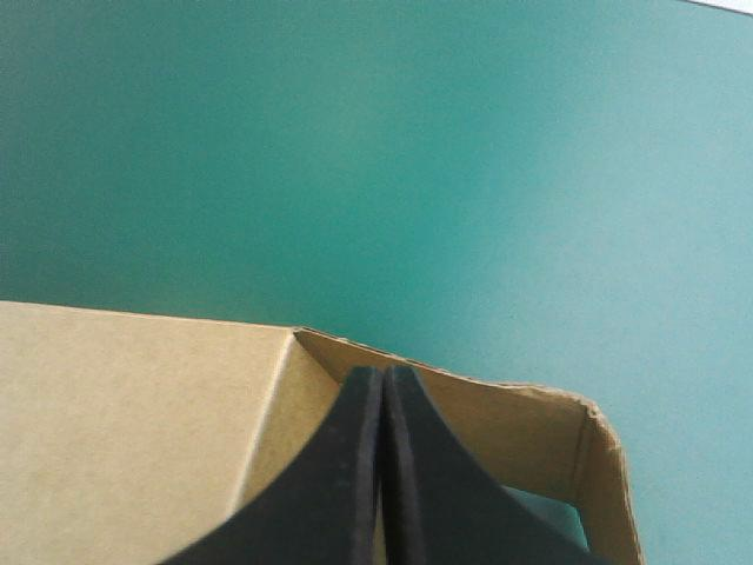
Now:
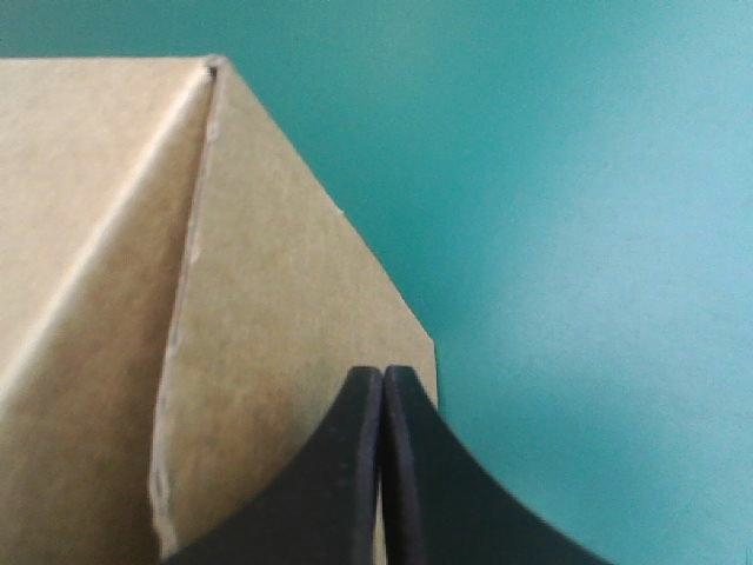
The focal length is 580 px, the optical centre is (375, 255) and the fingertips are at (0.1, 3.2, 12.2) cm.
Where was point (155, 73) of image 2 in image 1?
[265, 336]
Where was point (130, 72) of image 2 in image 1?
[250, 334]
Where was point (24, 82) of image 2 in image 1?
[184, 335]
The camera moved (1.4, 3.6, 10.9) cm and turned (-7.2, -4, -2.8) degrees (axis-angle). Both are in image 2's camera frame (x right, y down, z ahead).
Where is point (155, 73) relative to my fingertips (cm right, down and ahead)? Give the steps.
Match in image 1: (265, 336)
Lens distortion: small
Without the rotation = (265, 336) rotated by (7.2, 4, 2.8) degrees = (305, 258)
Parallax in y = 258 - 73 = 185 px
Pixels from centre = 258 - 255 = 3 px
Depth = (focal length · move down - pixels from centre · move ahead) / parallax = (580 · 3.6 - 3 · 10.9) / 185 = (2088 - 32.7) / 185 = 2055.3 / 185 = 11.1 cm
Right of the camera = (x - centre x) · depth / focal length = (155 - 375) · 11.1 / 580 = -4.2 cm
Down from the camera = (y - centre y) · depth / focal length = (73 - 255) · 11.1 / 580 = -3.5 cm
From the fingertips = (right, down, depth) - fingertips = (-4.2, -3.5, 11.1) - (0.1, 3.2, 12.2) = (-4.3, -6.7, -1.1) cm
If I closed now, would that point be between the fingertips? no
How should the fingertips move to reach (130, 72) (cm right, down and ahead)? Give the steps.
Match in image 1: (250, 334)
Lens distortion: small
Without the rotation = (250, 334) rotated by (7.2, 4, 2.8) degrees = (291, 255)
Parallax in y = 255 - 72 = 183 px
Pixels from centre = 255 - 255 = 0 px
Depth = (focal length · move down - pixels from centre · move ahead) / parallax = (580 · 3.6 - 0 · 10.9) / 183 = (2088 - 0) / 183 = 2088 / 183 = 11.4 cm
Right of the camera = (x - centre x) · depth / focal length = (130 - 375) · 11.4 / 580 = -4.8 cm
Down from the camera = (y - centre y) · depth / focal length = (72 - 255) · 11.4 / 580 = -3.6 cm
From the fingertips = (right, down, depth) - fingertips = (-4.8, -3.6, 11.4) - (0.1, 3.2, 12.2) = (-4.9, -6.8, -0.8) cm
If I closed now, would that point be between the fingertips? no
